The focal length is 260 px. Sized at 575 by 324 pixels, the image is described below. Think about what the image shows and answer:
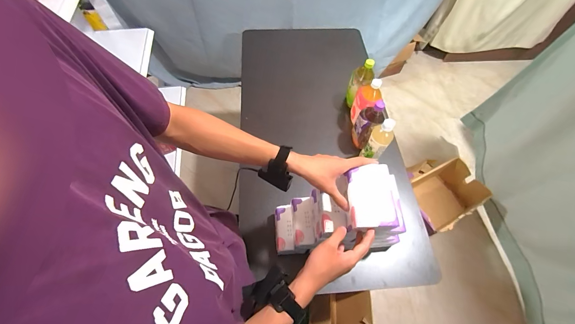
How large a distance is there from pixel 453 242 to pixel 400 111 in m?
1.000

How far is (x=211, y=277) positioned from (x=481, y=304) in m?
1.577

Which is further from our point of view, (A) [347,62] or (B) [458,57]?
(B) [458,57]

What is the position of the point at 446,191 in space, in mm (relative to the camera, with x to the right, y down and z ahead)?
(872, 164, 1399)

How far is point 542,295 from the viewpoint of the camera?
1.171m

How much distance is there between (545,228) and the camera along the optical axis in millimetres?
1234

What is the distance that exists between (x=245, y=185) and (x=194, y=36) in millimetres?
1164

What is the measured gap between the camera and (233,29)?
155.8 centimetres

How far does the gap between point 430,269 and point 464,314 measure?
84.8 cm

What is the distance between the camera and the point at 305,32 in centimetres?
123.7

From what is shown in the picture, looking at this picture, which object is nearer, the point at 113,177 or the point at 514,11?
the point at 113,177

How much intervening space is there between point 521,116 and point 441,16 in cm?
102.6

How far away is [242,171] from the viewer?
853mm

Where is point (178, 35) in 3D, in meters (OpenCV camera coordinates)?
(-0.650, -0.756, 1.528)

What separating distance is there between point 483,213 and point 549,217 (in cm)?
26.9

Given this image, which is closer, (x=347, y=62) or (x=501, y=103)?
(x=347, y=62)

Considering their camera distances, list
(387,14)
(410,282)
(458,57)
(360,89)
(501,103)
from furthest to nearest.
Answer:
(458,57)
(387,14)
(501,103)
(360,89)
(410,282)

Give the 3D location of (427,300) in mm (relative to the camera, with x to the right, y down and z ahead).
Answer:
(719, 711, 1311)

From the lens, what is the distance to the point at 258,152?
0.474m

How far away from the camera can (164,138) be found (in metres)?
0.447

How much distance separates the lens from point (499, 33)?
6.259 feet

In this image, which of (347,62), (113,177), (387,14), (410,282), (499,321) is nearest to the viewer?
(113,177)

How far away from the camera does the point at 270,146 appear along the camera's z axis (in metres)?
0.479
